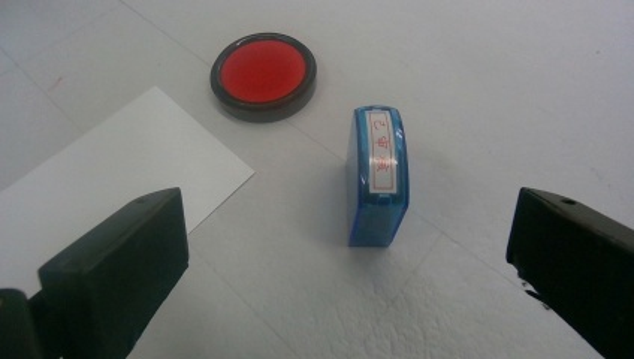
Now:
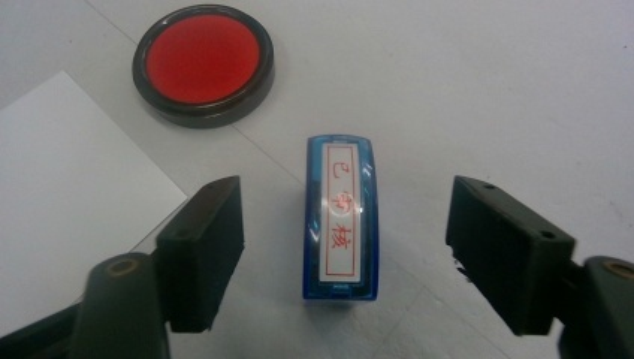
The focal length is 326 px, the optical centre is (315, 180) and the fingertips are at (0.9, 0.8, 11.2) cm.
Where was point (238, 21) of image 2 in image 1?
[289, 44]
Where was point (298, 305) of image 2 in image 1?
[345, 247]
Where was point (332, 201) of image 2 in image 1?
[375, 143]
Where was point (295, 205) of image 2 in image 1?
[337, 176]
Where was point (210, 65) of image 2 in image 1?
[268, 75]
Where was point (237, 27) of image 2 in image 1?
[288, 48]
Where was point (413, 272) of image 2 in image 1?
[434, 223]
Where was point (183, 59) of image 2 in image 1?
[248, 71]
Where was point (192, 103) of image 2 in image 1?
[256, 103]
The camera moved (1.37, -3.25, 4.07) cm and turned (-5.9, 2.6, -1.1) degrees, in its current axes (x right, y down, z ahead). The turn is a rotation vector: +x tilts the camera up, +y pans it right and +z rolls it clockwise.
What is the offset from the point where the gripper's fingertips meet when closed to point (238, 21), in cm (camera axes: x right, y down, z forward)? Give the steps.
Match in image 1: (289, 44)
Lens distortion: small
Corrected for the turn = (289, 44) rotated by (5.9, -2.6, 1.1) degrees = (275, 1)
Parallax in x = 275 - 238 = 37 px
Pixels from centre = 275 - 315 = -40 px
Depth = (focal length · move right - pixels from centre · move ahead) / parallax = (326 · 1.37 - (-40) · 4.07) / 37 = (446.62 - (-162.8)) / 37 = 609.42 / 37 = 16.5 cm
Right of the camera = (x - centre x) · depth / focal length = (238 - 315) · 16.5 / 326 = -3.9 cm
Down from the camera = (y - centre y) · depth / focal length = (21 - 180) · 16.5 / 326 = -8.0 cm
From the fingertips = (right, down, depth) - fingertips = (-3.9, -8.0, 16.5) - (0.9, 0.8, 11.2) = (-4.8, -8.8, 5.3) cm
Is that point where the fingertips would close? no
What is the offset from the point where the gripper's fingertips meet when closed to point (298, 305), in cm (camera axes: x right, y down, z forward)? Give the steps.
Match in image 1: (345, 247)
Lens distortion: small
Corrected for the turn = (345, 247) rotated by (5.9, -2.6, 1.1) degrees = (329, 213)
Parallax in y = 213 - 305 = -92 px
Pixels from centre = 213 - 180 = 33 px
Depth = (focal length · move down - pixels from centre · move ahead) / parallax = (326 · (-3.25) - 33 · 4.07) / (-92) = (-1059.5 - 134.31) / (-92) = -1193.81 / (-92) = 13.0 cm
Right of the camera = (x - centre x) · depth / focal length = (298 - 315) · 13.0 / 326 = -0.7 cm
Down from the camera = (y - centre y) · depth / focal length = (305 - 180) · 13.0 / 326 = 5.0 cm
From the fingertips = (right, down, depth) - fingertips = (-0.7, 5.0, 13.0) - (0.9, 0.8, 11.2) = (-1.6, 4.2, 1.8) cm
Is that point where the fingertips would close? no
